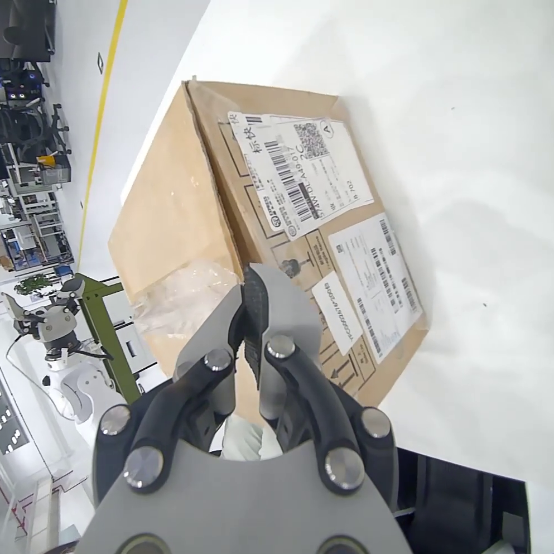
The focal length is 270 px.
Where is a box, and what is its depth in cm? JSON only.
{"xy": [299, 205], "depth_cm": 17.5}
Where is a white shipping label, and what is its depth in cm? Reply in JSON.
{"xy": [331, 297], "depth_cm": 17.9}
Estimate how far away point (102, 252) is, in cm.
385.3
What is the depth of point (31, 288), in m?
5.255
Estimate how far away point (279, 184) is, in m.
0.167
